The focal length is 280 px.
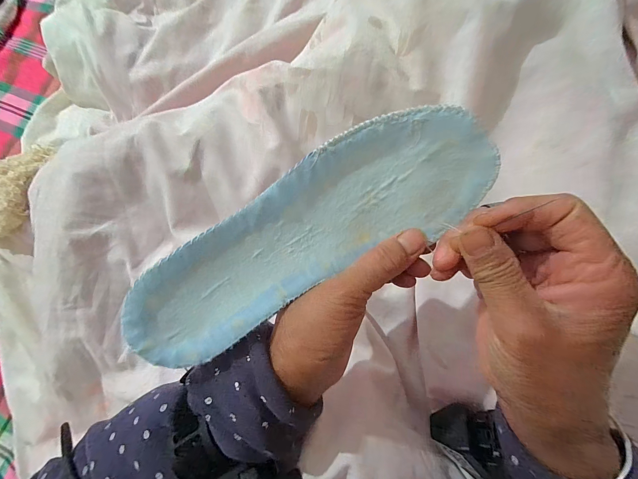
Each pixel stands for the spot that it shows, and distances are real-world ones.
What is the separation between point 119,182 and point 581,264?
0.390 meters

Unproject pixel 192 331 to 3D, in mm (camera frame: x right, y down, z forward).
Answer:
(-74, 54, 161)

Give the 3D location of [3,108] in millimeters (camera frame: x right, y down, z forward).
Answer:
(-595, -248, 520)

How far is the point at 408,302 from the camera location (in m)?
0.269

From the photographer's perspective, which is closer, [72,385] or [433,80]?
[433,80]

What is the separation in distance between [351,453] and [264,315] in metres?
0.112

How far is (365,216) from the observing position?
0.559ft

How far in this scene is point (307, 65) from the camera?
0.294m

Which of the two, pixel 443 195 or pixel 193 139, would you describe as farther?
pixel 193 139

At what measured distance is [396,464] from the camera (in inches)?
7.32

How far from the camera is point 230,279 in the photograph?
16.3cm

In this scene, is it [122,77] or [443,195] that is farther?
[122,77]

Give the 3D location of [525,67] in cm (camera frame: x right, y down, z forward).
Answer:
(20.3, -16.9, 27.1)

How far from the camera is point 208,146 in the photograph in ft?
0.992

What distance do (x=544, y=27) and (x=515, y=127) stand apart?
0.119 metres

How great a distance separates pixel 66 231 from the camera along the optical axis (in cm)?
28.5

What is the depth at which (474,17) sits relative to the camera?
249mm

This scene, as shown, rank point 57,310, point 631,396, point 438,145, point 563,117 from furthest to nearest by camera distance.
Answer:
point 57,310 → point 563,117 → point 631,396 → point 438,145

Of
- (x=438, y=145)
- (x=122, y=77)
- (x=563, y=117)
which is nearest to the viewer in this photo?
(x=438, y=145)

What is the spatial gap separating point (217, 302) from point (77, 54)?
20.57 inches

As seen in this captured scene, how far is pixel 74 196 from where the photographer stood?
0.287 m

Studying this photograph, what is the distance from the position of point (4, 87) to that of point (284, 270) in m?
0.746

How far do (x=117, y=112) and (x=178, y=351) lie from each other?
46.4cm
